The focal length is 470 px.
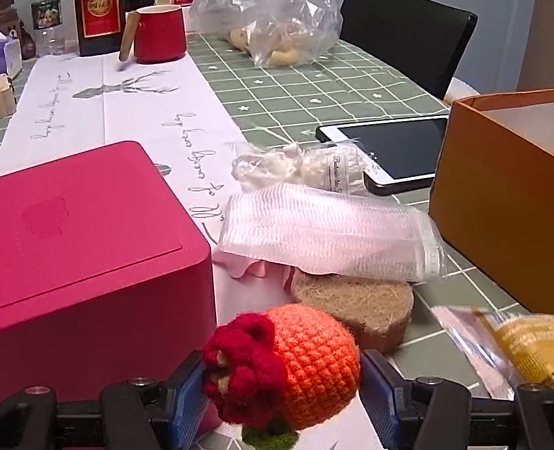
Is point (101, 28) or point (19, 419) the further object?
point (101, 28)

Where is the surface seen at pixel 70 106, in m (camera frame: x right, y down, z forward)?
(-0.296, -0.172, 0.619)

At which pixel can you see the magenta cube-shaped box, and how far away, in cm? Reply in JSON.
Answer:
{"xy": [66, 263], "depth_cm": 17.1}

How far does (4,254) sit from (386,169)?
1.216 feet

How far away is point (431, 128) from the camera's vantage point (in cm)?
55.6

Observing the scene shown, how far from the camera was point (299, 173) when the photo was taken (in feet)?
1.233

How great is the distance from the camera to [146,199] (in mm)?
208

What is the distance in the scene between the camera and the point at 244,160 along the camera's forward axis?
0.375 m

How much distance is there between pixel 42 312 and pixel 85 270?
0.079ft

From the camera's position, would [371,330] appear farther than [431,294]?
No

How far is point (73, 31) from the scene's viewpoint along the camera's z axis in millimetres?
878

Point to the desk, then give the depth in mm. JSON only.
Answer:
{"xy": [320, 80], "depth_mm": 706}

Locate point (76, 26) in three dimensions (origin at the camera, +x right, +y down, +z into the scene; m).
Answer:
(-0.424, -0.422, 0.877)

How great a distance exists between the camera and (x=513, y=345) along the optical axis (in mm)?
152

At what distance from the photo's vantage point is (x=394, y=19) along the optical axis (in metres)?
0.838

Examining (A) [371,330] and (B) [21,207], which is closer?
(B) [21,207]

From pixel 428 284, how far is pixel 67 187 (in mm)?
259

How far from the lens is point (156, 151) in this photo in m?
0.502

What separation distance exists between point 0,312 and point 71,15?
92.5 centimetres

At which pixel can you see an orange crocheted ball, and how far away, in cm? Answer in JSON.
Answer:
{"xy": [310, 365], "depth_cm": 13.9}
